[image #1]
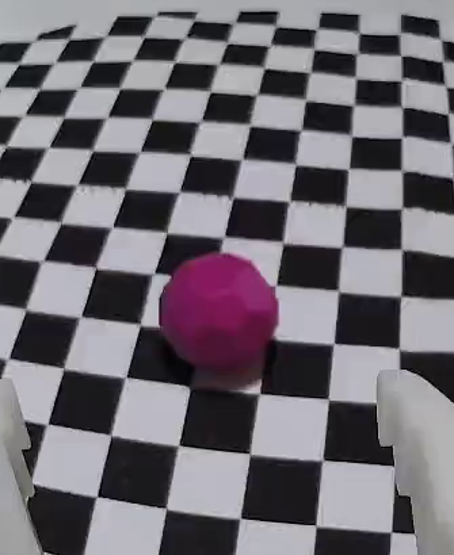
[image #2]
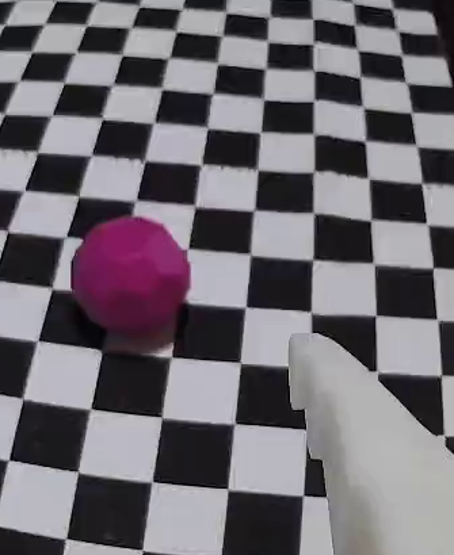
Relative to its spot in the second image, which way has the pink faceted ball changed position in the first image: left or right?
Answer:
right
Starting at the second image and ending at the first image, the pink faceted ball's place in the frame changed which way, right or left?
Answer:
right
